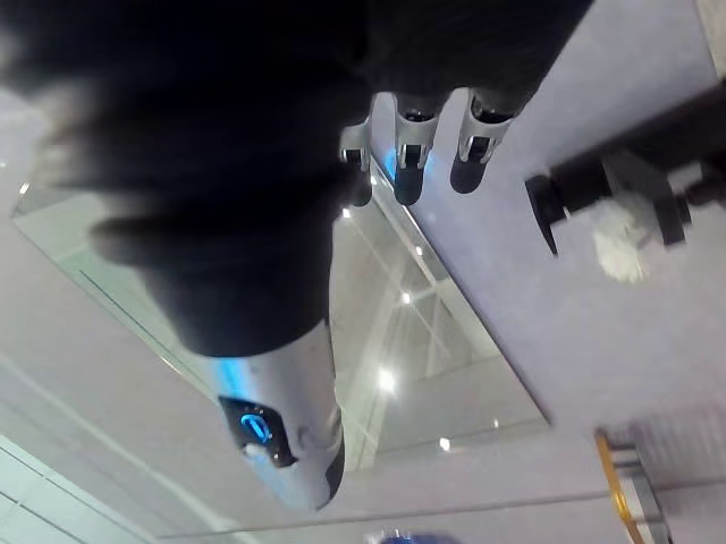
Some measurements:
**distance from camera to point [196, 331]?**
I'd estimate 0.062m.

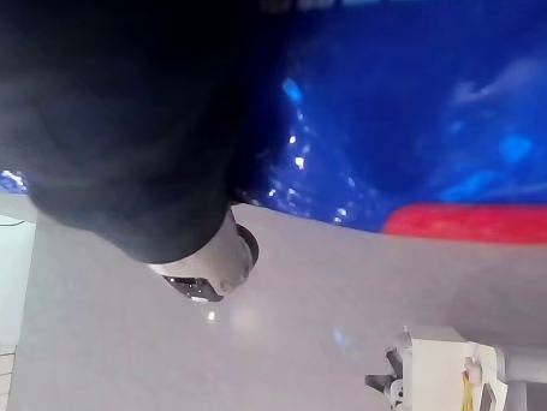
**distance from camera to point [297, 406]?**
I'd estimate 1.176m.

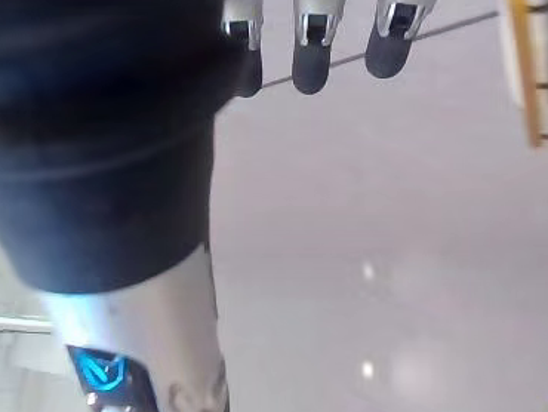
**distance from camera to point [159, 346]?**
I'd estimate 0.078m.

